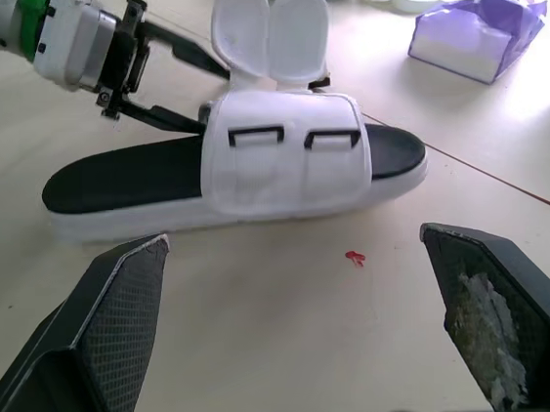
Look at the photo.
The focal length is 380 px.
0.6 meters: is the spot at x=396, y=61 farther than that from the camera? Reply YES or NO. NO
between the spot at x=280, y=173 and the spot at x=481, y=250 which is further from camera the spot at x=280, y=173
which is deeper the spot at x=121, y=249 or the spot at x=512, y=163 the spot at x=512, y=163
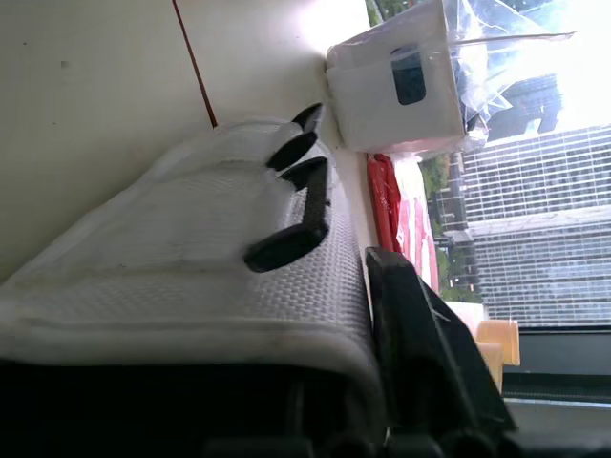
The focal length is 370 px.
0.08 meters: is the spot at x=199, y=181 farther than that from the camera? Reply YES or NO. YES
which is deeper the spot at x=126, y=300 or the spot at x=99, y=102 the spot at x=99, y=102
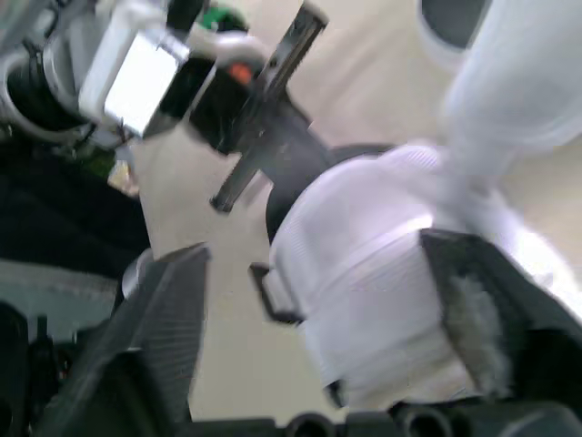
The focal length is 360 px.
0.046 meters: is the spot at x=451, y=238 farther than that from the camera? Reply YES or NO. YES
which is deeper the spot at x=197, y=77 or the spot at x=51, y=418 the spot at x=197, y=77
